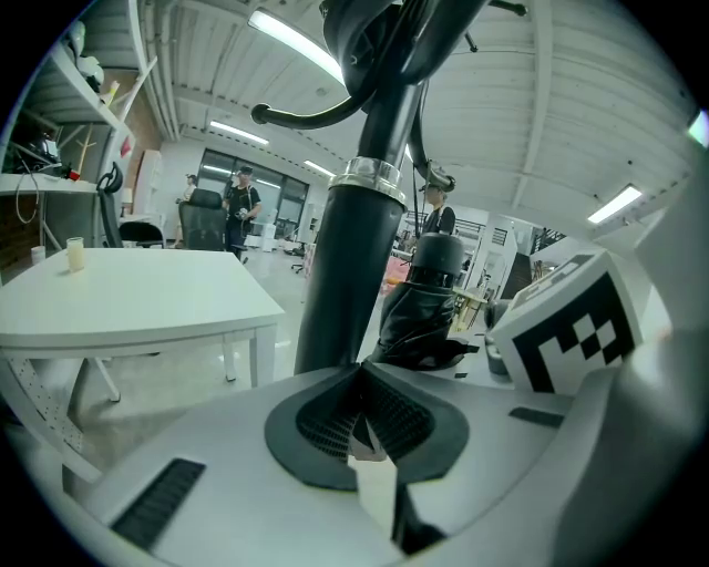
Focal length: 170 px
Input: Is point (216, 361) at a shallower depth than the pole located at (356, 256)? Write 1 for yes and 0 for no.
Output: 0
